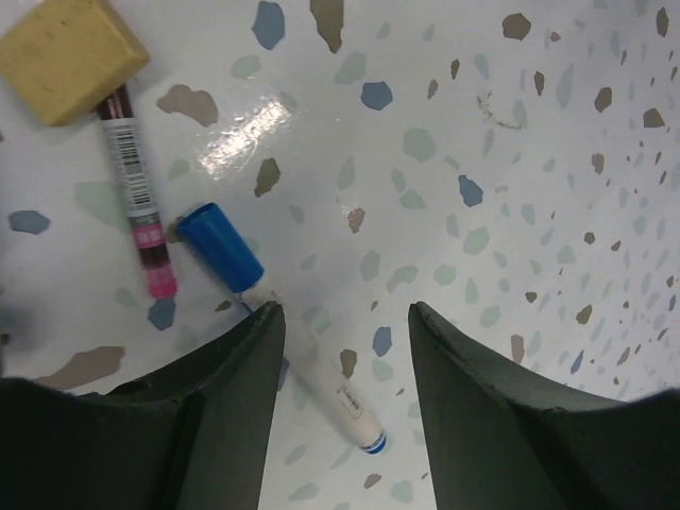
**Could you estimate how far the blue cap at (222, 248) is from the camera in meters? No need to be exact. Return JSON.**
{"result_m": 0.14}

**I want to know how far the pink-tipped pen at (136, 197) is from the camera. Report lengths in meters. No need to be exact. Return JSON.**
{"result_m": 0.13}

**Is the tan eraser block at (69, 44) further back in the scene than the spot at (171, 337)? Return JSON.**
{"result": false}

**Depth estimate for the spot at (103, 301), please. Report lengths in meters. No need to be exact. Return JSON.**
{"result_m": 0.14}

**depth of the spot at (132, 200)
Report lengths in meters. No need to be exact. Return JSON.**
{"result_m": 0.13}

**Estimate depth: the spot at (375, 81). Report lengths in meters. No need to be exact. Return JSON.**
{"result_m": 0.17}

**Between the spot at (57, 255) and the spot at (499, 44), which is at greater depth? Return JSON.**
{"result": "spot at (499, 44)"}

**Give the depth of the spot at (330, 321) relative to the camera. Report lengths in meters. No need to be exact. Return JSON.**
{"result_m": 0.19}

